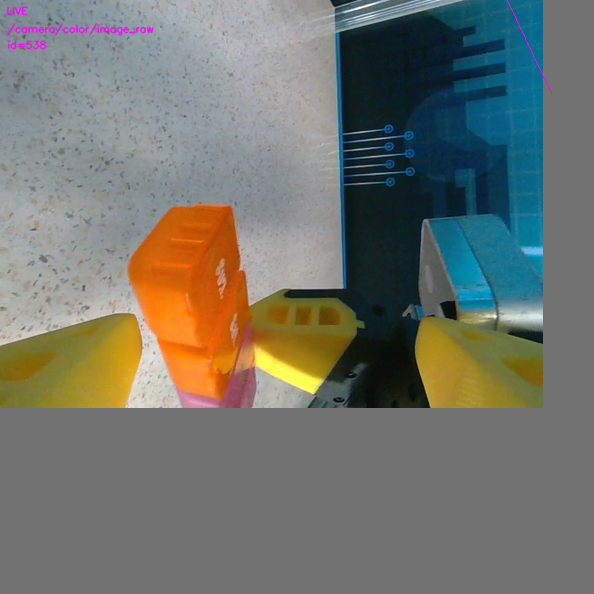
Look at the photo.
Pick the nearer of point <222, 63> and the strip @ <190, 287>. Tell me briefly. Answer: The strip @ <190, 287>, it seems.
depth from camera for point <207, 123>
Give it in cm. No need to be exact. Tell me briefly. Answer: Around 31cm.
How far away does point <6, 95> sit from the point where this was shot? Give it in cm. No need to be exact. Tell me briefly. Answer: 17cm, roughly.
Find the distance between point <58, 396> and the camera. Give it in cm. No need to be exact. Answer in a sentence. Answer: It's 6cm away.
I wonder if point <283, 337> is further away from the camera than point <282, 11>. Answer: No.
